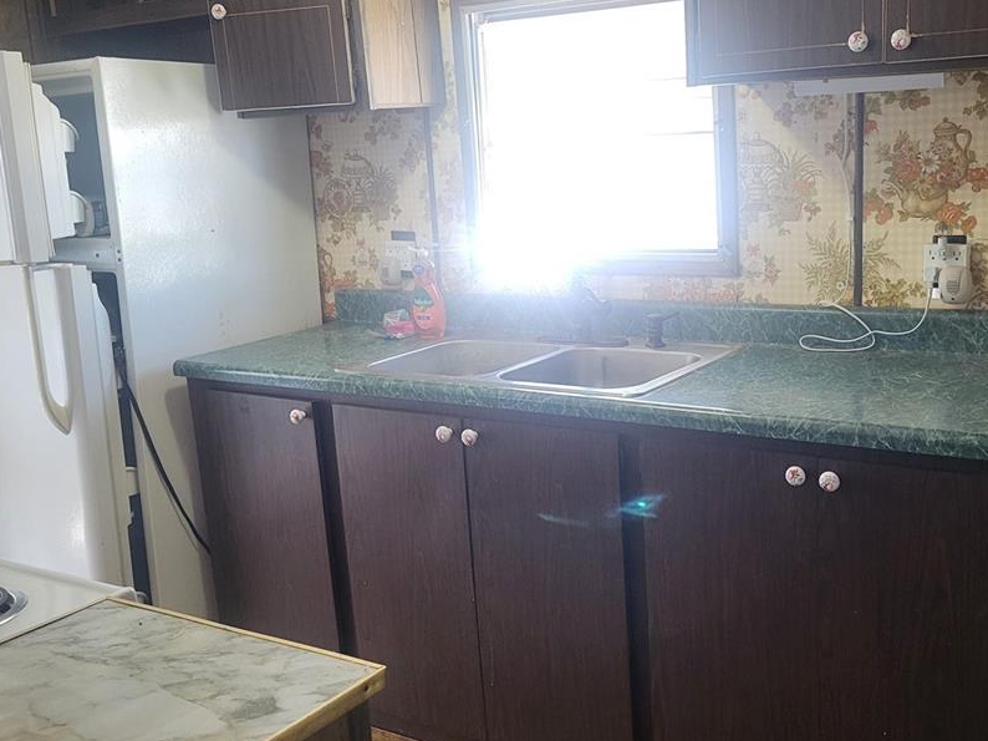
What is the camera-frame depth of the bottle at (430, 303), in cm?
309.1
